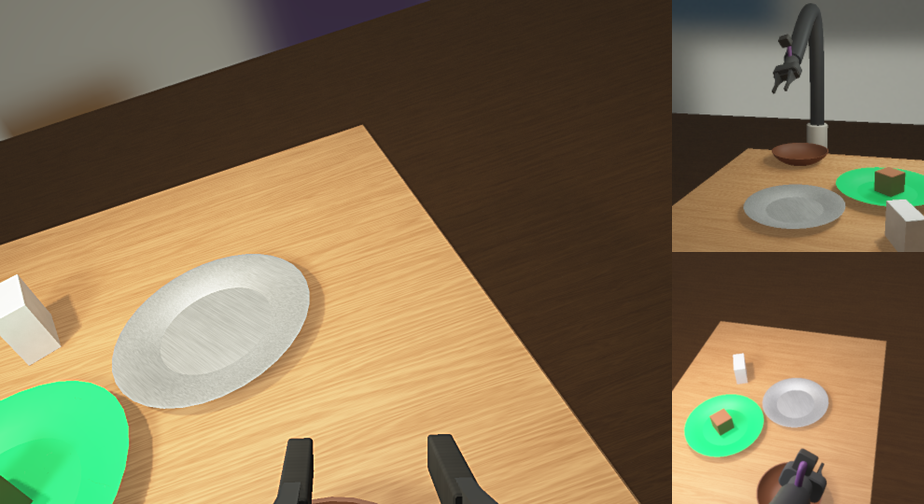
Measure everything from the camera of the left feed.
The nearer to the camera, of point column 419, row 193 and the plate at column 210, row 331, is the plate at column 210, row 331.
Depth-wise, the box at column 26, row 322 exceeds point column 484, row 341 by 12 cm.
Judging by eye, point column 139, row 331 is 57 cm from the camera.
The straight-line distance between the plate at column 210, row 331 and the box at column 26, row 322 is 22 cm.
The camera sees point column 542, row 262 at a depth of 161 cm.
Point column 202, row 372 sits 50 cm from the camera.
